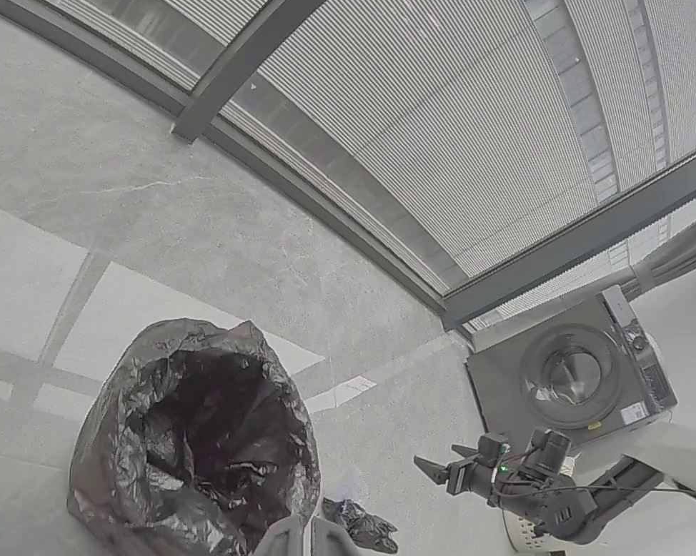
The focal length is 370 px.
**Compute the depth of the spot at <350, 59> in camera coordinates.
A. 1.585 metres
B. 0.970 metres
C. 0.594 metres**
B

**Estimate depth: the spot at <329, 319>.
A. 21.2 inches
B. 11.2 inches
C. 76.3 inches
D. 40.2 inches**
D

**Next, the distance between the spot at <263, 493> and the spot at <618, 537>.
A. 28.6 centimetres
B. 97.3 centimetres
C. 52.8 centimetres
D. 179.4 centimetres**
D

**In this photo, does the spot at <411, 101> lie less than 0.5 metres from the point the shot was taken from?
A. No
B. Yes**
A

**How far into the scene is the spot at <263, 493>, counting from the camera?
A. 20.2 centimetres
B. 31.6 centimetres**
B

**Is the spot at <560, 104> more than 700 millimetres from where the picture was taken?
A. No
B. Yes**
B

